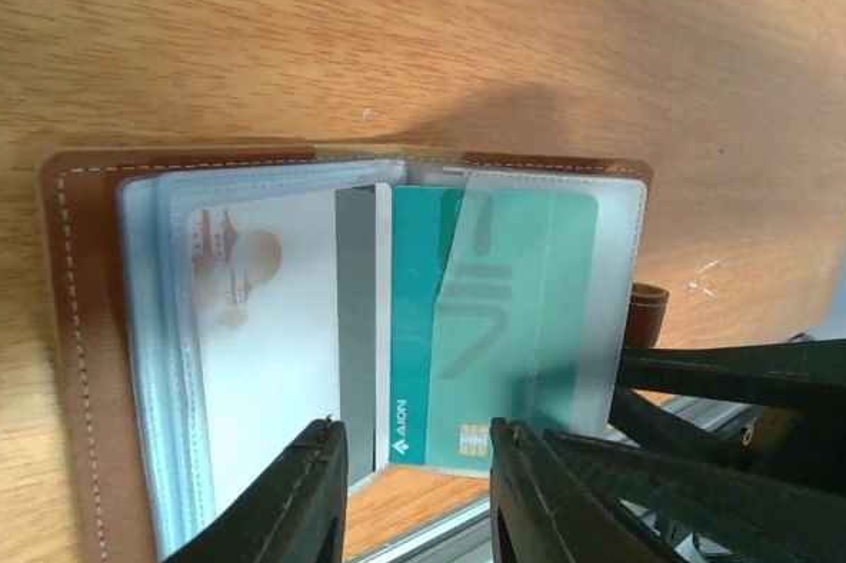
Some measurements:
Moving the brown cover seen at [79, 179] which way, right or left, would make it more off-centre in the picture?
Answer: left
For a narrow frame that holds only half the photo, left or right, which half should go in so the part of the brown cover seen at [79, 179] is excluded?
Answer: right
